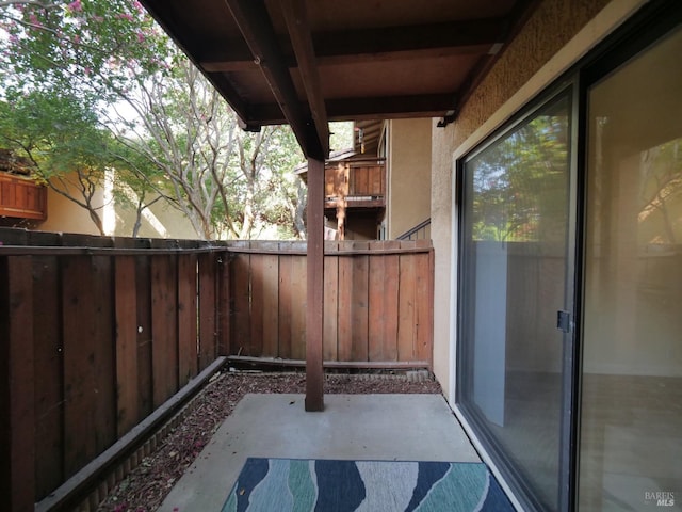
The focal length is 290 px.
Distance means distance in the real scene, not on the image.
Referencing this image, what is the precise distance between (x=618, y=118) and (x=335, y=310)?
2.63m

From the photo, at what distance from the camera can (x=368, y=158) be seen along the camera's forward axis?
7.12 m

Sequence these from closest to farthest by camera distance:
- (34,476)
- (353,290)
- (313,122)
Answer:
(34,476)
(313,122)
(353,290)

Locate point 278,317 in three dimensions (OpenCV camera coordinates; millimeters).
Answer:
(-689, 678, 3250)

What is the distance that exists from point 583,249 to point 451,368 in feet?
5.49

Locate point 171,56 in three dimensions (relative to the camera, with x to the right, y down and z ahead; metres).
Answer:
(-3.26, -3.84, 5.64)

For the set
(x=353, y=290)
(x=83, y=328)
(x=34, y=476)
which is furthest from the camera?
(x=353, y=290)

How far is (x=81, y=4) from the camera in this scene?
469cm

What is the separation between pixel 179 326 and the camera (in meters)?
2.43

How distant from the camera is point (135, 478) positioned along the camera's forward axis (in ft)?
5.75

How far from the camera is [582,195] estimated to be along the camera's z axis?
47.1 inches

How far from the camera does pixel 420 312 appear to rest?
316cm

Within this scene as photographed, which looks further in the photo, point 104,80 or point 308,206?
point 104,80

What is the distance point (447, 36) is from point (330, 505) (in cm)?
261

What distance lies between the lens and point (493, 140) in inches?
76.4

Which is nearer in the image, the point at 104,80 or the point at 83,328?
the point at 83,328

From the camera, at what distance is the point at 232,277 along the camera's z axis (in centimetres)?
329

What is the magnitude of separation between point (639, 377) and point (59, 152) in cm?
971

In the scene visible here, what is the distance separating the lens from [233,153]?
948 cm

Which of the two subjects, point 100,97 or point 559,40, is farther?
point 100,97

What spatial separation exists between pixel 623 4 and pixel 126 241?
2530 millimetres

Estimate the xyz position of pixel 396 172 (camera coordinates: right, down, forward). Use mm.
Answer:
(1137, -1700, 5973)

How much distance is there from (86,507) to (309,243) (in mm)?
2028
